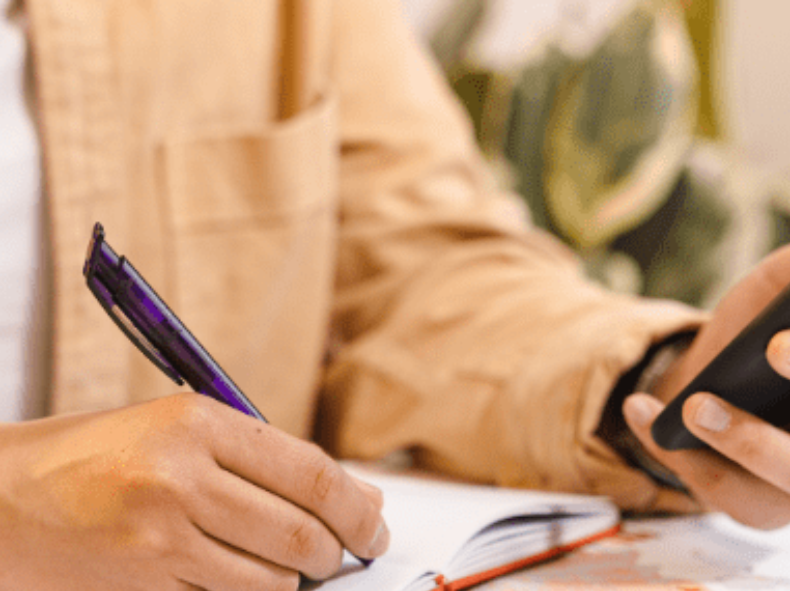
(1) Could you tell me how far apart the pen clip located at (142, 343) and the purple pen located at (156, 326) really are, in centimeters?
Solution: 1.0 centimetres.
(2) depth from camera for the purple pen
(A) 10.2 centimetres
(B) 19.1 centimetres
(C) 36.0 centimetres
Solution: C
